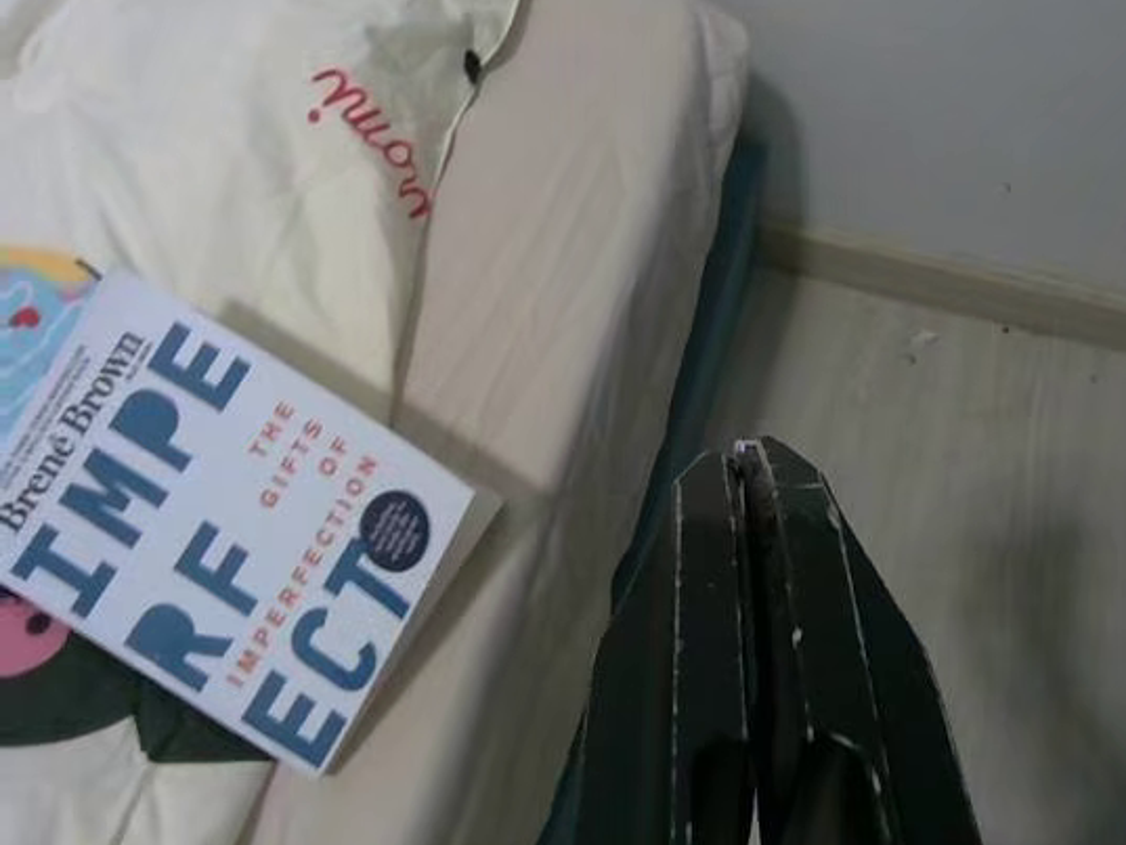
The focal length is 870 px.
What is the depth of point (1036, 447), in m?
0.848
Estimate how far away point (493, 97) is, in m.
0.535
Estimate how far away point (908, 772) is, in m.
0.063
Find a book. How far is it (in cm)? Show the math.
Location: (206, 512)
Edge pixels: (109, 650), (288, 369)
Span in the image = √((288 − 109)² + (650 − 369)²) = 333 px
Real span ≈ 13.8 cm
Distance from the camera = focal length × real span ÷ span in the image = 870 × 13.8 ÷ 333 = 36.1 cm
